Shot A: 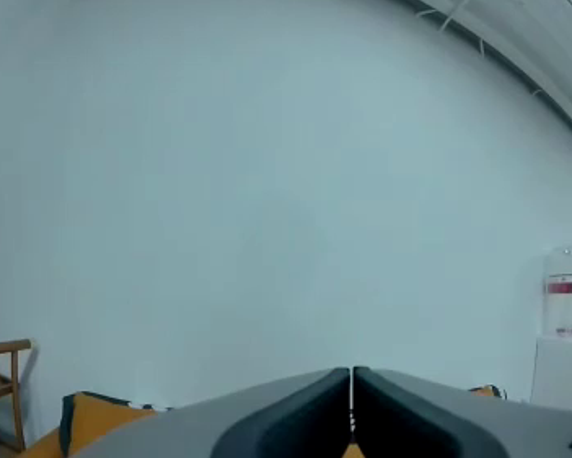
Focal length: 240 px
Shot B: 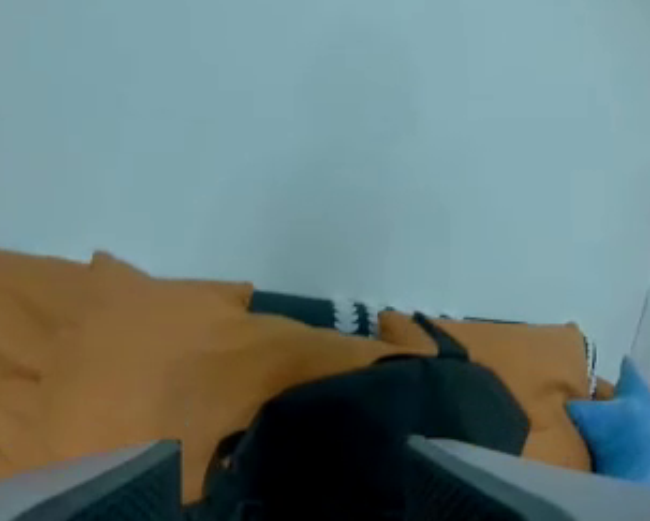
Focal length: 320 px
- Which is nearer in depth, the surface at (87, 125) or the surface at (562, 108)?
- The surface at (87, 125) is closer to the camera.
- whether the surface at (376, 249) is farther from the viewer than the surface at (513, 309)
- No.
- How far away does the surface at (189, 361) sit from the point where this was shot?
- Roughly 28.1 cm.
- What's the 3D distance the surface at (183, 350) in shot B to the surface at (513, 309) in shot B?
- ~72.6 cm
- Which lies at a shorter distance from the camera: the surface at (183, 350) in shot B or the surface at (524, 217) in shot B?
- The surface at (183, 350) in shot B is closer to the camera.
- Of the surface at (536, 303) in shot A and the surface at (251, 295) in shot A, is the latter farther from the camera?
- No.
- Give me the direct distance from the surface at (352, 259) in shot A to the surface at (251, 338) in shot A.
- They're about 36.7 cm apart.
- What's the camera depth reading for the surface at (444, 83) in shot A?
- Roughly 97.7 cm from the viewpoint.
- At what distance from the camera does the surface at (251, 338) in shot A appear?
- Around 63.2 cm.
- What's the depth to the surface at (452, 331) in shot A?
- Its depth is about 70.5 cm.
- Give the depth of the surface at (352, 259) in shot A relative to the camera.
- Around 71.5 cm.
